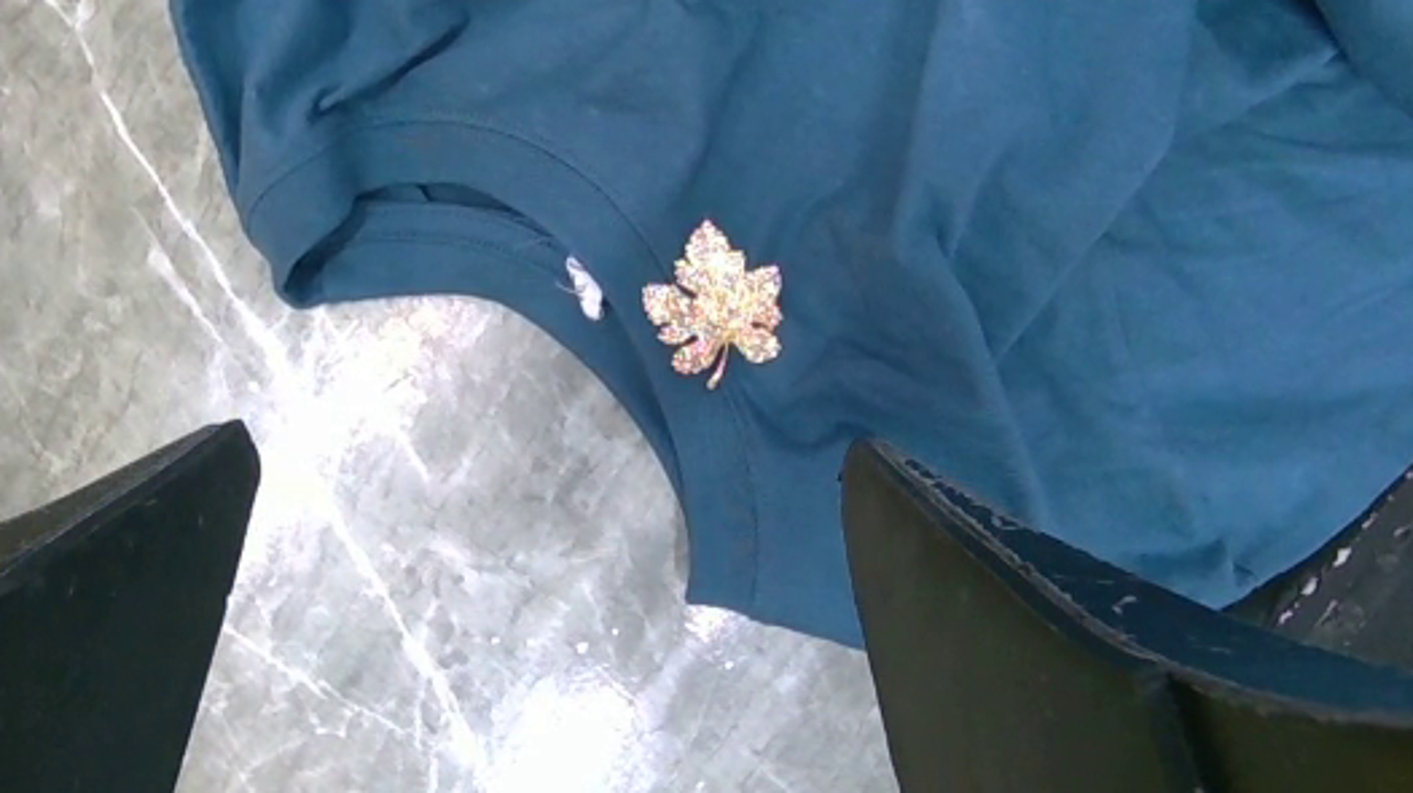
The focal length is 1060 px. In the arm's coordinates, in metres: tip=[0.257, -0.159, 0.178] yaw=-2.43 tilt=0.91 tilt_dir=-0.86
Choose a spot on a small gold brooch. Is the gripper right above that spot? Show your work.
Small gold brooch: at (723, 310)
Where the gripper would land: (571, 409)
Gap right in the image: about 0.044 m
Gap up in the image: about 0.029 m
Image right, in the arm's axes = (cos(yaw), sin(yaw)) = (cos(-2.43), sin(-2.43)) = (-0.757, -0.653)
Image up, in the arm's axes = (-sin(yaw), cos(yaw)) = (0.653, -0.757)
Move = gap right * image right + gap up * image up = 0.044 * (-0.757, -0.653) + 0.029 * (0.653, -0.757) = (-0.014, -0.051) m
Goal = tip + move = (0.257, -0.159) + (-0.014, -0.051) = (0.243, -0.210) m
Distance to move = sqrt((-0.014)^2 + (-0.051)^2) = 0.053 m
Lined up (within 0.02 m)? 0.053 >= 0.02, so no
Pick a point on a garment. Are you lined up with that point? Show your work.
Garment: at (1022, 4)
Where the gripper would land: (571, 409)
Gap right in the image: about 0.116 m
Gap up in the image: about 0.106 m
Image right, in the arm's axes = (cos(yaw), sin(yaw)) = (cos(-2.43), sin(-2.43)) = (-0.757, -0.653)
Image up, in the arm's axes = (-sin(yaw), cos(yaw)) = (0.653, -0.757)
Move = gap right * image right + gap up * image up = 0.116 * (-0.757, -0.653) + 0.106 * (0.653, -0.757) = (-0.019, -0.156) m
Goal = tip + move = (0.257, -0.159) + (-0.019, -0.156) = (0.238, -0.315) m
Distance to move = sqrt((-0.019)^2 + (-0.156)^2) = 0.157 m
Lined up (within 0.02 m)? 0.157 >= 0.02, so no
